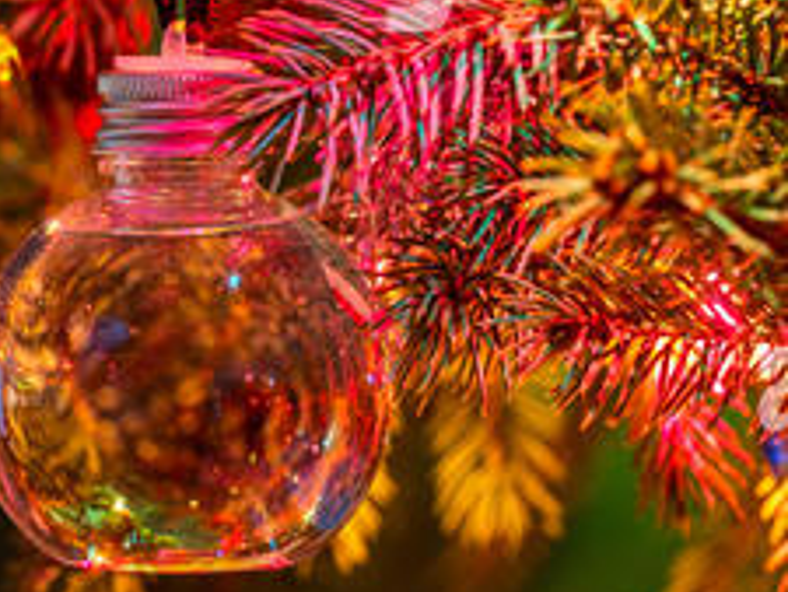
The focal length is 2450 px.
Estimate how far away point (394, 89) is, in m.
0.403
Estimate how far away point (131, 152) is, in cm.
42.7
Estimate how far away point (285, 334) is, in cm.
41.4
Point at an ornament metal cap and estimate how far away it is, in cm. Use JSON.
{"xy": [166, 99], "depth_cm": 42.2}
